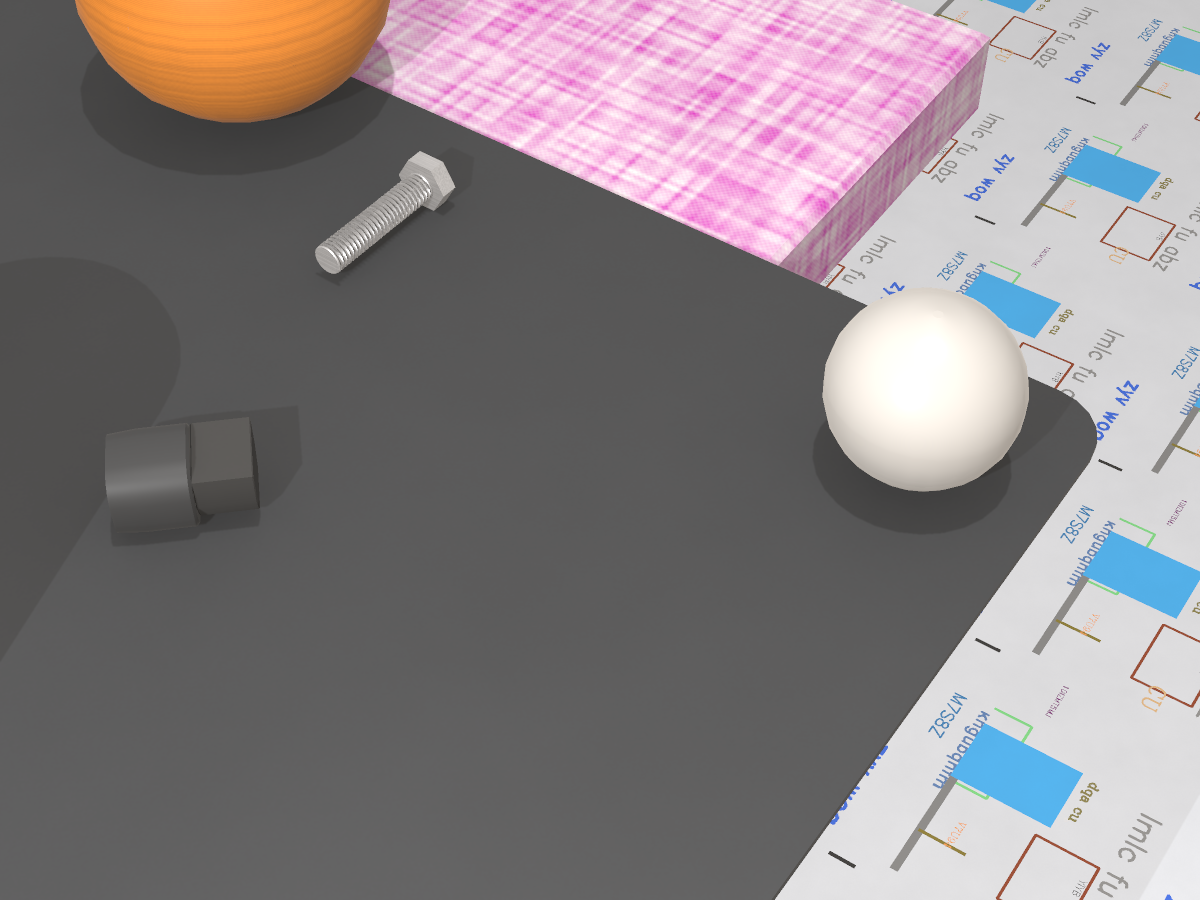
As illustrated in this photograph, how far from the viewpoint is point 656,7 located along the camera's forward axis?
0.549m

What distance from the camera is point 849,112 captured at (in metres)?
0.516

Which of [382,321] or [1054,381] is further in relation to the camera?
[1054,381]

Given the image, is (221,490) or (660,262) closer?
(221,490)

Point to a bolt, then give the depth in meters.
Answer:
(388, 211), 0.470 meters

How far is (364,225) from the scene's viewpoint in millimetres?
465

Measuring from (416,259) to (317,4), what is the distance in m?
0.065

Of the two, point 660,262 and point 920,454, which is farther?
point 660,262

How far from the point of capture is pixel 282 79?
475 millimetres

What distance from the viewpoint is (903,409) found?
391mm

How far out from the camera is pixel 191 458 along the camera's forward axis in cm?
40.5

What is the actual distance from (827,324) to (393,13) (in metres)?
0.171

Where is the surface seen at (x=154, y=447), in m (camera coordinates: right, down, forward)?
(-0.092, -0.001, 0.403)

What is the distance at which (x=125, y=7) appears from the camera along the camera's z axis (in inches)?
18.24

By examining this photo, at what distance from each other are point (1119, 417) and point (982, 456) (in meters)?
1.049

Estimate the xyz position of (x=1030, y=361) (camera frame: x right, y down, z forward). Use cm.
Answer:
(31.9, -6.6, 144.4)

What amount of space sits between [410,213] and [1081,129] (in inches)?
49.78

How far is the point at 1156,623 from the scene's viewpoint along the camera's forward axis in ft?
4.180
